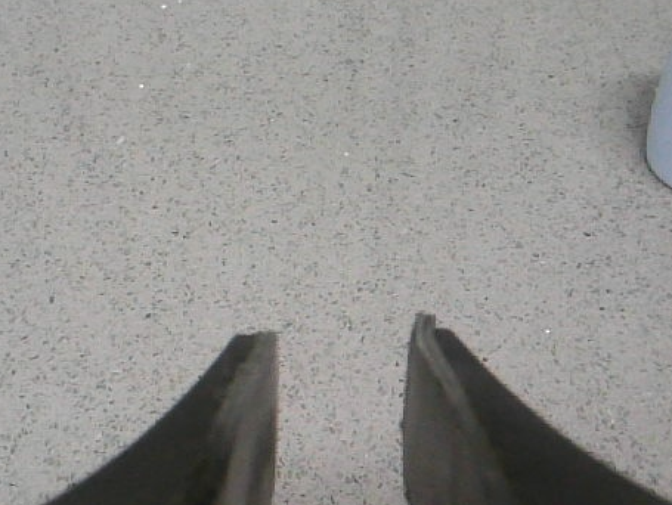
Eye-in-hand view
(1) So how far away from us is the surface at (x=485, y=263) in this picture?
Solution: 36.9 centimetres.
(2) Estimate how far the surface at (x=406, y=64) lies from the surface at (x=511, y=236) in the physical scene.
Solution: 13.9 centimetres.
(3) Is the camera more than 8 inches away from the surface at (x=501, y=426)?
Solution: Nope.
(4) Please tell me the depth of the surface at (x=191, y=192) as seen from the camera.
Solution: 39.3 centimetres.
